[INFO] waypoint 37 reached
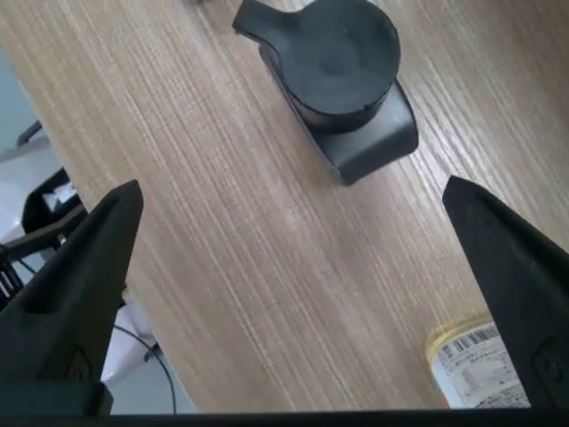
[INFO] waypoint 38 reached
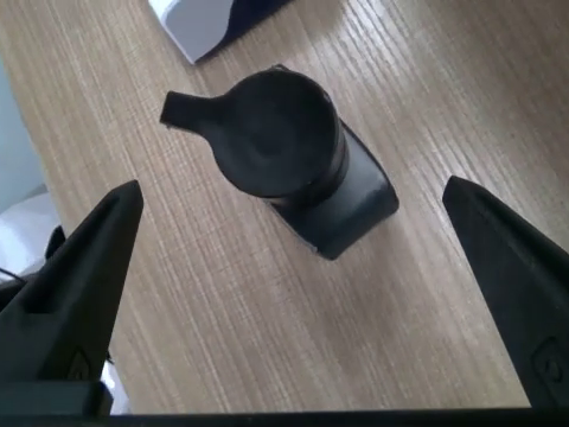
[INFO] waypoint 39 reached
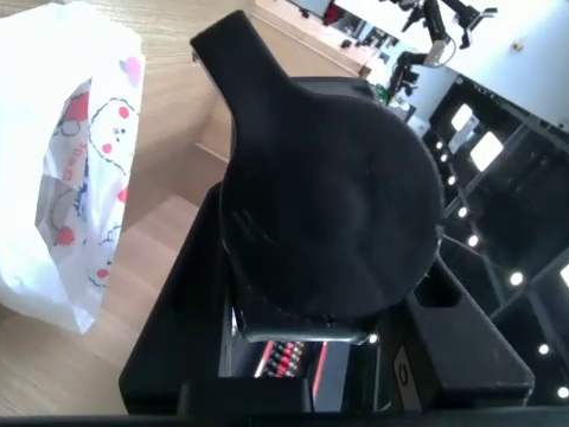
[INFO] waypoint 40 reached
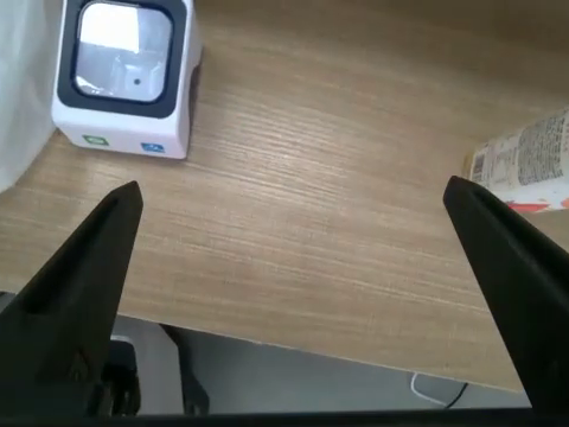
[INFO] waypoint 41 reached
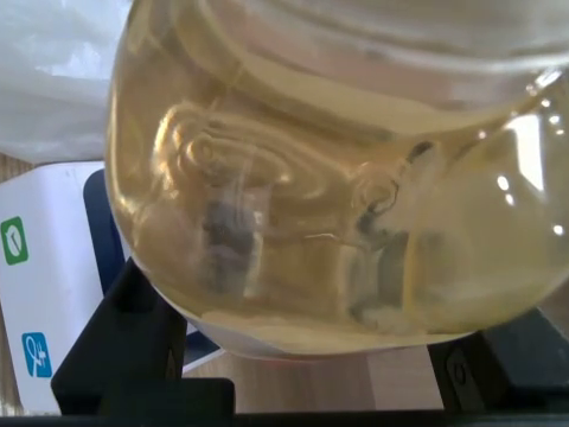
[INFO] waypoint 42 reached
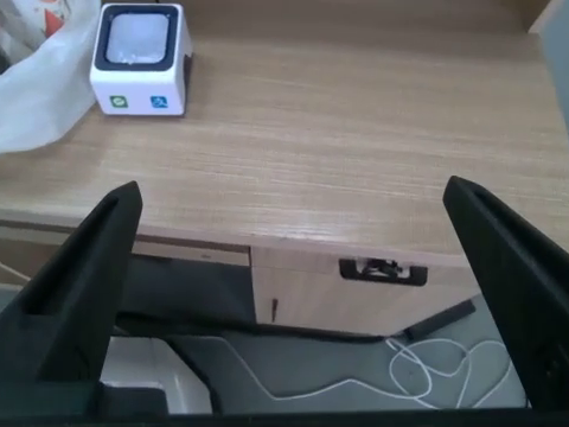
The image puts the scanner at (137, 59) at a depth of 37.5 centimetres.
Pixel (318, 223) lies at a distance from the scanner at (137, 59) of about 24.1 centimetres.
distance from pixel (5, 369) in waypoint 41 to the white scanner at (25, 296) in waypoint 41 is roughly 3.6 centimetres
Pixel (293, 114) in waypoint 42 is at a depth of 42.7 centimetres.
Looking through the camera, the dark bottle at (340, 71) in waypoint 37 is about 11.0 centimetres away.
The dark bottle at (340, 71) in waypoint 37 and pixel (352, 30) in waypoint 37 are 1.2 centimetres apart.
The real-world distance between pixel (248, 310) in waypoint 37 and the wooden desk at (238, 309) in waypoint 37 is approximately 0.6 centimetres.
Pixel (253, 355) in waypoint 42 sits 96.5 centimetres from the camera.
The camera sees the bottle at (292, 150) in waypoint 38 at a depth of 9.7 centimetres.
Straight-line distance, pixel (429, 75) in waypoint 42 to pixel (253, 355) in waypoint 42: 75.9 centimetres.
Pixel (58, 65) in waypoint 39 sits 23.5 centimetres from the camera.
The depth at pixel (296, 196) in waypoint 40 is 31.8 centimetres.
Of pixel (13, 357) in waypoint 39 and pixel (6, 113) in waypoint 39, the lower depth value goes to pixel (6, 113) in waypoint 39.
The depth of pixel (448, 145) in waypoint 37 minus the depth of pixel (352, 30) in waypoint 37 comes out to 12.1 centimetres.
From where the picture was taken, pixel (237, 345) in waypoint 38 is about 22.5 centimetres away.
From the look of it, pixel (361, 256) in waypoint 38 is 21.7 centimetres from the camera.
